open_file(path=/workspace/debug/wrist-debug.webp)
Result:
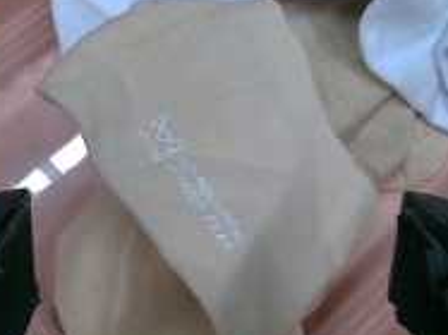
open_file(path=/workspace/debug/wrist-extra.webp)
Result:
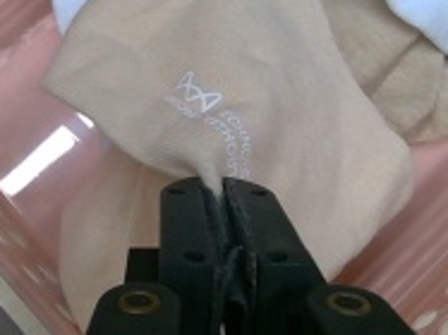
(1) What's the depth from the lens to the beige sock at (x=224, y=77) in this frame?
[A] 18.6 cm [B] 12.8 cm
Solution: B
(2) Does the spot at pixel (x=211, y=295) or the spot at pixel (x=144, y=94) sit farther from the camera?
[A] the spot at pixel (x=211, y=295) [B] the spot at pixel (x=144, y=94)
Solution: B
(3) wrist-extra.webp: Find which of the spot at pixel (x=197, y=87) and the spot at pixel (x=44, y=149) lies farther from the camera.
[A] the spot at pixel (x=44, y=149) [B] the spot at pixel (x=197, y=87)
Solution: A
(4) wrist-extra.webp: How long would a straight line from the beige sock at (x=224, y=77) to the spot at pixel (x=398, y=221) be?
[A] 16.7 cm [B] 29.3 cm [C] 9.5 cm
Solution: C
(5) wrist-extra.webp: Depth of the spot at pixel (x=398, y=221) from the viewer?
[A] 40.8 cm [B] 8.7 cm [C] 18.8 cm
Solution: C
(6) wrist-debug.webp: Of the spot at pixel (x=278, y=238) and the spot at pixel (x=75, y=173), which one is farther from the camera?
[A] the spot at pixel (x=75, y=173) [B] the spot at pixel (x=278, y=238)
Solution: A
